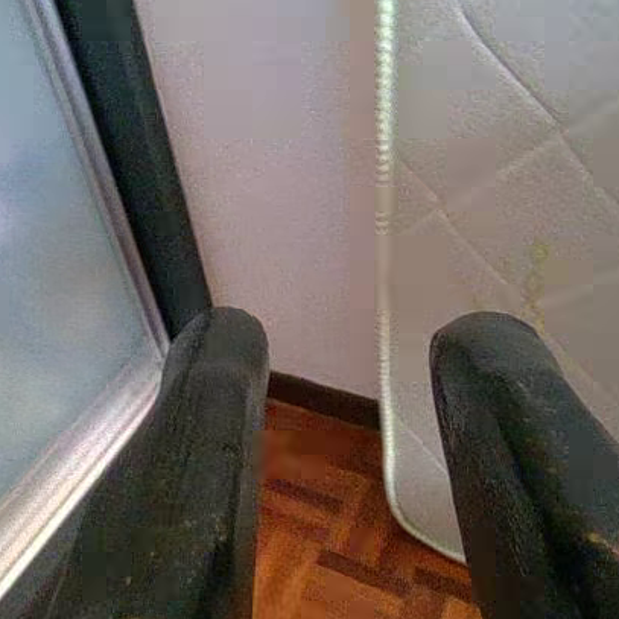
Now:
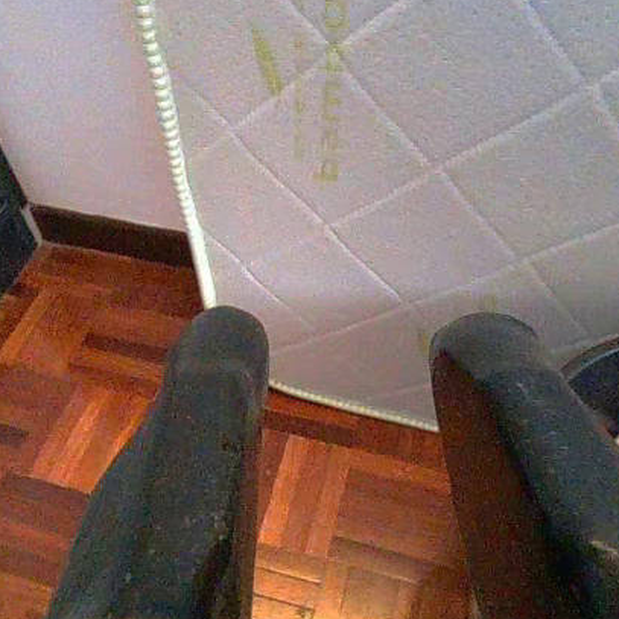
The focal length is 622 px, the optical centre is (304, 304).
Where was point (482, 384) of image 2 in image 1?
on the gripper
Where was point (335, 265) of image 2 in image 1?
hidden
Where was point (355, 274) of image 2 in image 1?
hidden
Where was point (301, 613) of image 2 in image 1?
out of view
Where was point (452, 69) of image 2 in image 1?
out of view
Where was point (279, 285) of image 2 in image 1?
hidden
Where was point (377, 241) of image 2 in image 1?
hidden
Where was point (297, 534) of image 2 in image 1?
out of view
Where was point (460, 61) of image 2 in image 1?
out of view
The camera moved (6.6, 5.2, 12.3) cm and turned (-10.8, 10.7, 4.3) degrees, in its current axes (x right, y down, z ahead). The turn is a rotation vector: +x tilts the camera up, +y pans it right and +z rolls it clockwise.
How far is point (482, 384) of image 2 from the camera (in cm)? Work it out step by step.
Match in image 1: it moves with the camera, so can't triangulate
Depth ≈ 7.7 cm
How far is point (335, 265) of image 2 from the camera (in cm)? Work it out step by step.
Match in image 1: hidden, so can't triangulate
Depth ≈ 53.4 cm
